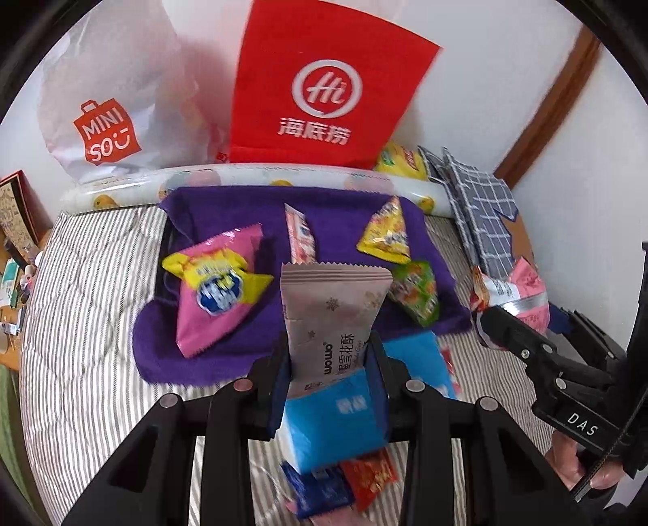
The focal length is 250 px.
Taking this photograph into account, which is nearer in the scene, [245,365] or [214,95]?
[245,365]

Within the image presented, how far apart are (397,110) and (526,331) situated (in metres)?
0.31

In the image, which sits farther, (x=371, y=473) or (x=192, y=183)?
(x=192, y=183)

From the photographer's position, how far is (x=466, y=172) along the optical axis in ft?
1.47

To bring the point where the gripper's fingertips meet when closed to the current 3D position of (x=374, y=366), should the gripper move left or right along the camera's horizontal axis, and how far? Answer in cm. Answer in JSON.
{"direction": "right", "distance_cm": 1.8}

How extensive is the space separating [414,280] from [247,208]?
21.8 centimetres

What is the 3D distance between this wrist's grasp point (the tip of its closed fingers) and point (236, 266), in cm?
10.5

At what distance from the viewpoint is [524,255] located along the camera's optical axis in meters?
0.43

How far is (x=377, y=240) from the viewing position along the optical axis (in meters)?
0.31

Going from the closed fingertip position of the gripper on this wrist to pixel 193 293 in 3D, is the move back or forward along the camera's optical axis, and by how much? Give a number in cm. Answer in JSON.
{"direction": "forward", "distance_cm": 4.2}

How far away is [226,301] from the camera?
0.618 ft

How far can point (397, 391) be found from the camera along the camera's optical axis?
0.07m

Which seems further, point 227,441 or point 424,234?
point 424,234

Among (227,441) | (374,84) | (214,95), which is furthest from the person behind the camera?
(214,95)

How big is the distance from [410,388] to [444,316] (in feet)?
0.77

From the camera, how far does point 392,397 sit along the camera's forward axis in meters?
0.07

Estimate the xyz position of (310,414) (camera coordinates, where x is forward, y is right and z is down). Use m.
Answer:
(0.152, -0.013, 0.095)

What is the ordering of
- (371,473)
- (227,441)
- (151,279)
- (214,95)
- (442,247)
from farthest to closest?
(442,247)
(214,95)
(151,279)
(371,473)
(227,441)

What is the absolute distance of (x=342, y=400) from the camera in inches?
6.40

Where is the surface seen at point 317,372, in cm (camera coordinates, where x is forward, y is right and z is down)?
(11.1, -0.6, 4.5)

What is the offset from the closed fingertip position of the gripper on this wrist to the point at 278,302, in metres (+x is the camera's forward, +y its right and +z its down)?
(0.119, -0.052, -0.007)

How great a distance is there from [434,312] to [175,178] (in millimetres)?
346

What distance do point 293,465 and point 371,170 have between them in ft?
1.35

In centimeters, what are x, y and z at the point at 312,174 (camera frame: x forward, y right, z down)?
(30.9, -2.3, -13.4)

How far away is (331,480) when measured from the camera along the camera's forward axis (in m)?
0.15

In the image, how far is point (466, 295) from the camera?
352 mm

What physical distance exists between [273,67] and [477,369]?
46.3 centimetres
